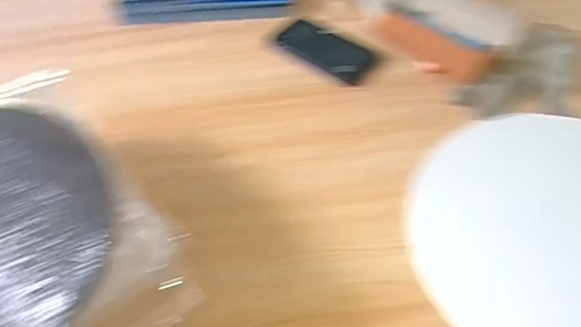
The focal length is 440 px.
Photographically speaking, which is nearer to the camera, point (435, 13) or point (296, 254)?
point (296, 254)

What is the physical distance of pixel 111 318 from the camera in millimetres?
305

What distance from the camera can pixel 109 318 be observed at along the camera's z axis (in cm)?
30.4

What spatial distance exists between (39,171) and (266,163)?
0.714 feet

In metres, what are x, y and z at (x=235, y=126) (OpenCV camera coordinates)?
(-0.064, -0.043, 0.508)

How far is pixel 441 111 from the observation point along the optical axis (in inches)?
20.78

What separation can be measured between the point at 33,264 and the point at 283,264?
0.673 feet

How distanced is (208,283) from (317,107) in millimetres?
254

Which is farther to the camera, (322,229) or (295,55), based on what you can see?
(295,55)

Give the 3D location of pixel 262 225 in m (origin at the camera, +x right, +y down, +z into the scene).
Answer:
(-0.028, 0.062, 0.438)

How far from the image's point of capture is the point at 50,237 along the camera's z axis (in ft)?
1.100

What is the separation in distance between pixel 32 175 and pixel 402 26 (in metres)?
0.484

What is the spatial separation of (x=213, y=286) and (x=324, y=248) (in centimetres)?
11.1

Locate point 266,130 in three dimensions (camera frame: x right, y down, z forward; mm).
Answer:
(-28, -39, 512)

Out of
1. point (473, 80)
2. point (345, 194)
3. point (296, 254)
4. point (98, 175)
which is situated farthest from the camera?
point (473, 80)

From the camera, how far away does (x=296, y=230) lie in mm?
438

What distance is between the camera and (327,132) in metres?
0.517

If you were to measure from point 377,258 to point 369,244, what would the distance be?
0.017 meters

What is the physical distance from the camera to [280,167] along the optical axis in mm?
484

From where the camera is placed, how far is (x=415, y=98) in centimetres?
54.5

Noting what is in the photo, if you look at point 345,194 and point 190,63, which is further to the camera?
point 190,63

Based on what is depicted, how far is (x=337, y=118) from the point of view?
52.9cm

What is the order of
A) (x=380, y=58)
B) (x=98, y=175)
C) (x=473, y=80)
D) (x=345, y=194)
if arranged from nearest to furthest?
(x=98, y=175) → (x=345, y=194) → (x=473, y=80) → (x=380, y=58)
